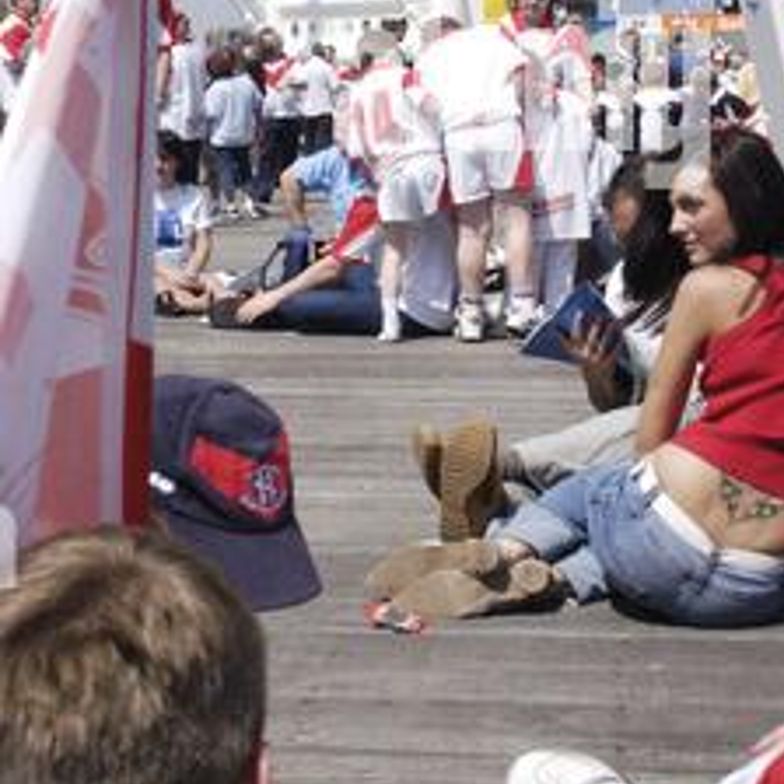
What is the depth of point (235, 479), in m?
3.043
